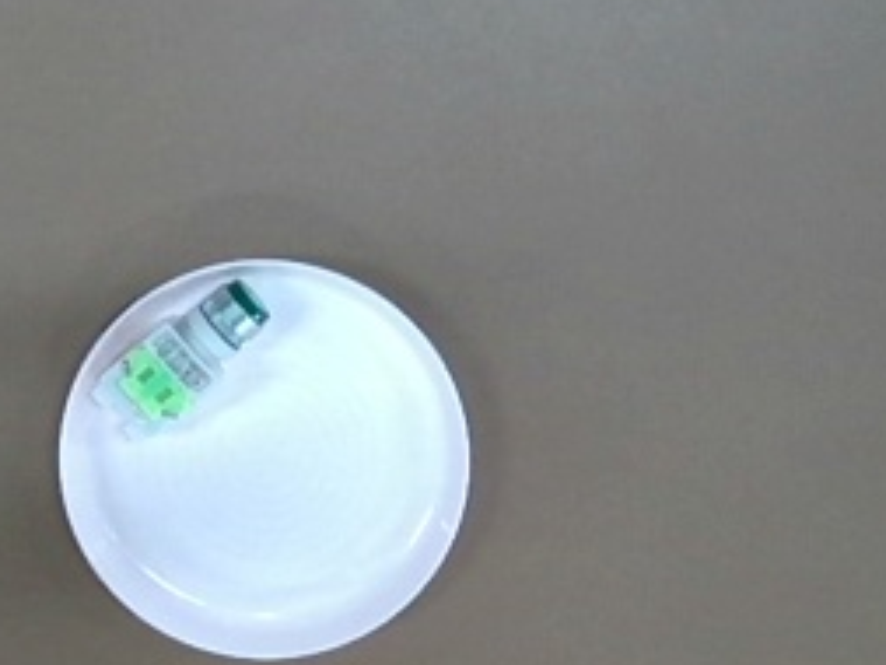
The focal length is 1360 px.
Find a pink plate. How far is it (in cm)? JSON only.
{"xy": [320, 512], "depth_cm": 62.7}
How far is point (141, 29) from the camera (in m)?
0.600
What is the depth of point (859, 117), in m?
0.602
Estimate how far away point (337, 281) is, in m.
0.601
